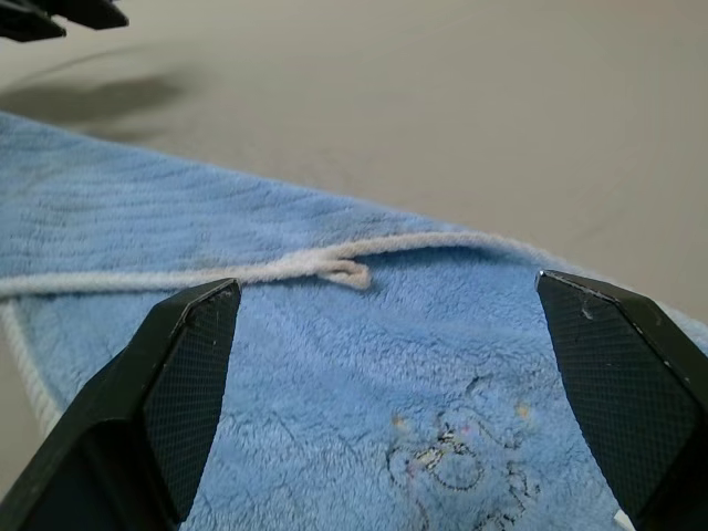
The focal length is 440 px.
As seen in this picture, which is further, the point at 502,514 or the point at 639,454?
the point at 502,514

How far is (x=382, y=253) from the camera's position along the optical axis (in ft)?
0.68

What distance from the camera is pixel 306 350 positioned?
0.586 feet

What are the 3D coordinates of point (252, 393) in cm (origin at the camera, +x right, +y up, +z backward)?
(-3.7, -5.1, -17.2)

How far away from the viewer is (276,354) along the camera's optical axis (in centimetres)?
17.8

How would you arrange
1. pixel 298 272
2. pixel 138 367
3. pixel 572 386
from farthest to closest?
pixel 298 272
pixel 572 386
pixel 138 367

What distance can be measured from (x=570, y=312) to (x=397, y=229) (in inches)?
5.14

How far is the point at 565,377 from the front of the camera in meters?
0.09

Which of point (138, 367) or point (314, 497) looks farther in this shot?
point (314, 497)

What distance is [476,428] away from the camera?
6.24 inches

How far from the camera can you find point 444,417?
0.16 meters

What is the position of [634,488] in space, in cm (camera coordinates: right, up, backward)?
(4.6, -3.6, -7.0)

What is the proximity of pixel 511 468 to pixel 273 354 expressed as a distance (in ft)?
0.32

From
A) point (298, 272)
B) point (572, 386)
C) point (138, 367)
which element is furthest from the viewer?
point (298, 272)

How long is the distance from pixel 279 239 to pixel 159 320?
5.65 inches

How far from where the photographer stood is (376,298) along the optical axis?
194 millimetres

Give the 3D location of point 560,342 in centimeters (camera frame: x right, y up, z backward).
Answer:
(4.6, -1.7, -9.3)

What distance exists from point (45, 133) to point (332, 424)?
24.3 centimetres

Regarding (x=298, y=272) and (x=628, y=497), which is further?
(x=298, y=272)

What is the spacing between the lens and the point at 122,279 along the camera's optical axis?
0.20 m

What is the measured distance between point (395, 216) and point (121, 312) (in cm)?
13.5

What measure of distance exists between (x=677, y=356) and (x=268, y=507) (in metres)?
0.13

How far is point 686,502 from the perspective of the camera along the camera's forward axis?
0.06m
